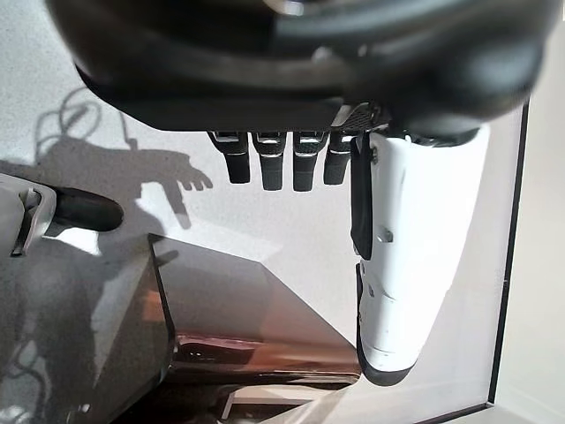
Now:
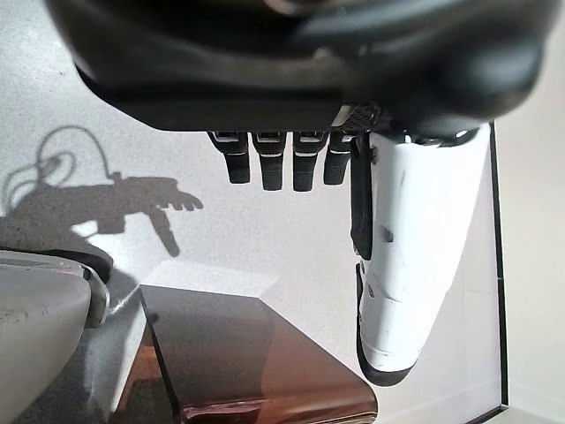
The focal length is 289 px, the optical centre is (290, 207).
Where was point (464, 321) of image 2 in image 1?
[462, 317]
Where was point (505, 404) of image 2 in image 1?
[491, 402]
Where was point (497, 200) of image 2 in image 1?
[517, 201]
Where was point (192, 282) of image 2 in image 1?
[199, 238]
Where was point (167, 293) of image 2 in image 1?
[174, 244]
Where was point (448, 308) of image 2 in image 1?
[448, 302]
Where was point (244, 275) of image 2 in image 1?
[249, 239]
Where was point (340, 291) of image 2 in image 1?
[342, 269]
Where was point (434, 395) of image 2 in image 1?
[421, 381]
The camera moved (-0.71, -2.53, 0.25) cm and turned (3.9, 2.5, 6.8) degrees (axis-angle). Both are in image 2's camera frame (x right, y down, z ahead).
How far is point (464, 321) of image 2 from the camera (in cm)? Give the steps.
Same point in image 1: (462, 317)
Lens distortion: small
Corrected for the turn = (462, 317) rotated by (-3.9, -2.5, -6.8) degrees = (462, 316)
Parallax in y = 316 - 321 = -5 px, too small to triangulate
Estimated depth ≈ 148.4 cm
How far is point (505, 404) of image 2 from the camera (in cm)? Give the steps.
Same point in image 1: (491, 402)
Lens distortion: small
Corrected for the turn = (491, 402) rotated by (-3.9, -2.5, -6.8) degrees = (504, 400)
Parallax in y = 400 - 404 = -4 px, too small to triangulate
Estimated depth ≈ 167.2 cm
